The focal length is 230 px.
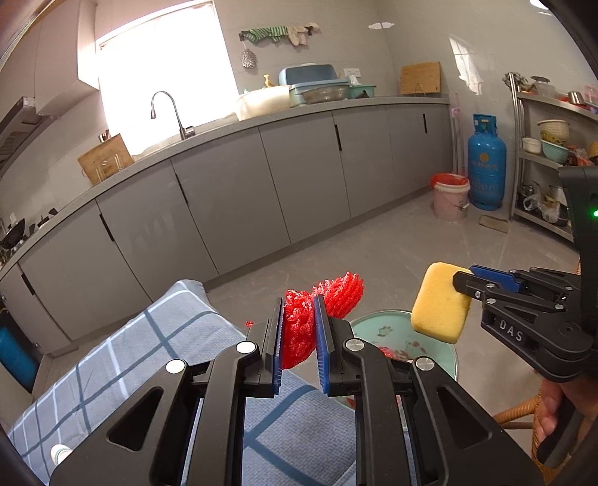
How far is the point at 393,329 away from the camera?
0.39 m

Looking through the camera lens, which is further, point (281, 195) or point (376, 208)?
point (376, 208)

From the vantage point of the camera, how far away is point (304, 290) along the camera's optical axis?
1.07 m

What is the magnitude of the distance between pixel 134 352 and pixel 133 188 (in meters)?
0.84

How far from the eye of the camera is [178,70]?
1.06m

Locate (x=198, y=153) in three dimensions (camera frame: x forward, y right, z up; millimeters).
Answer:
(899, -430, 406)

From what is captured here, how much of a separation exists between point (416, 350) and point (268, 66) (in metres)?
1.79

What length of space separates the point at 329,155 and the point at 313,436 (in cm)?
120.7

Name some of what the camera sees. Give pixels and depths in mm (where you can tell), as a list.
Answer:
- sponge [441,303]: 171 mm
- lined pink bucket [450,196]: 1114 mm
- red foam net [299,325]
- blue gas cylinder [486,165]: 1053 mm
- grey checked cloth [150,374]
- pale green basin [389,329]: 395 mm

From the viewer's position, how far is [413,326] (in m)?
0.18

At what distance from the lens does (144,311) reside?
36.7cm

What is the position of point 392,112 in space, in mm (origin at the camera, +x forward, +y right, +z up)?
(1192, 605, 839)

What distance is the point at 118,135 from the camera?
3.216 feet

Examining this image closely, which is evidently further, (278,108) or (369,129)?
(369,129)

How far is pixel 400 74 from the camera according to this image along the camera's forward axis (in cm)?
161.9

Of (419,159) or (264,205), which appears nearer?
(264,205)

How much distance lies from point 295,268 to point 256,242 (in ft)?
0.80

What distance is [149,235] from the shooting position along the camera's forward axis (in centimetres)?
94.1
